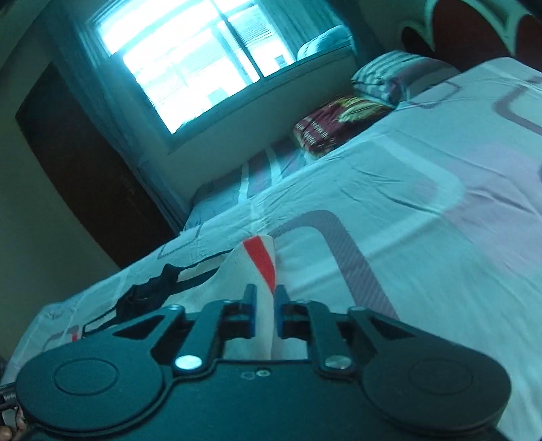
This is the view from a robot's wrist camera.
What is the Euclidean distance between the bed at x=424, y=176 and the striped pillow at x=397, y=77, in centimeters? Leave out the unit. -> 115.1
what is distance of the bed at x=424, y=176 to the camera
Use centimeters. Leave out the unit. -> 24.7
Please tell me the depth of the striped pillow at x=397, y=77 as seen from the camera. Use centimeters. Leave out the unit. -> 103.5
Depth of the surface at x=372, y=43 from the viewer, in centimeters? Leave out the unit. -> 142.7
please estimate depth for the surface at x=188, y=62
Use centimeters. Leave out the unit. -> 157.9
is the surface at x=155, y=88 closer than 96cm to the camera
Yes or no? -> No.
